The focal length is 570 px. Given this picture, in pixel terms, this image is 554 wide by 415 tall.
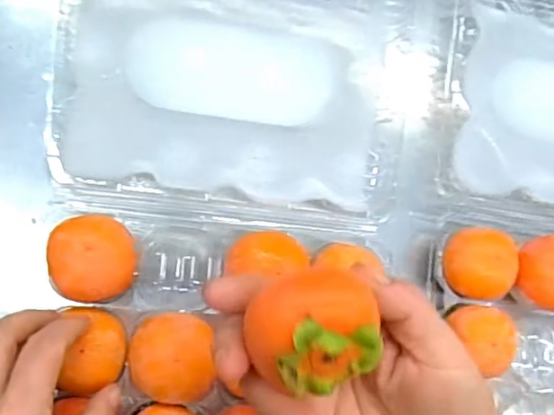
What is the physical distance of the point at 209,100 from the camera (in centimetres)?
38.2

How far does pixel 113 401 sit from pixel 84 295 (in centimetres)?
6.2

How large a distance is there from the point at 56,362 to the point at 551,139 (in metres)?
0.38

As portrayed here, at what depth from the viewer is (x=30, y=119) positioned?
0.36m

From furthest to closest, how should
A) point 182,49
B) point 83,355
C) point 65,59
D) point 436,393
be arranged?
point 182,49 → point 65,59 → point 83,355 → point 436,393

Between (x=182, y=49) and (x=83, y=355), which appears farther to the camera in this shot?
(x=182, y=49)

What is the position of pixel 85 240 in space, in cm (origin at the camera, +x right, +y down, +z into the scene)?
(-10.9, 1.9, 31.4)

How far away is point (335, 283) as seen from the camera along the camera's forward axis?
0.710 feet

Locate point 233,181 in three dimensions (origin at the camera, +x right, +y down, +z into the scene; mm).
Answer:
(-29, -16, 367)

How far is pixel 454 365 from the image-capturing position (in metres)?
0.24

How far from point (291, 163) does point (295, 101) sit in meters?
0.04

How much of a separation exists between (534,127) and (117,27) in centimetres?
30.2

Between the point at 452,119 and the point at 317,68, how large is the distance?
10.1cm

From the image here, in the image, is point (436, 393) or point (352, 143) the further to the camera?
point (352, 143)

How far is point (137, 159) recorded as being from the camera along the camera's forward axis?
0.36 meters

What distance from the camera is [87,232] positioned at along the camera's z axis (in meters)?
0.32

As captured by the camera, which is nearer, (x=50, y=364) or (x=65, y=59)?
(x=50, y=364)

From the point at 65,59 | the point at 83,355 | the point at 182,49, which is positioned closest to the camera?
the point at 83,355

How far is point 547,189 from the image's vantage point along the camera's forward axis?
1.404ft

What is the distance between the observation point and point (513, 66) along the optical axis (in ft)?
1.47

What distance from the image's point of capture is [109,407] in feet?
0.95

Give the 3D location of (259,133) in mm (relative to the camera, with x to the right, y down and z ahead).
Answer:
(-13, -47, 389)

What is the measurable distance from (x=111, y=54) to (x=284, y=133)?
12.1cm
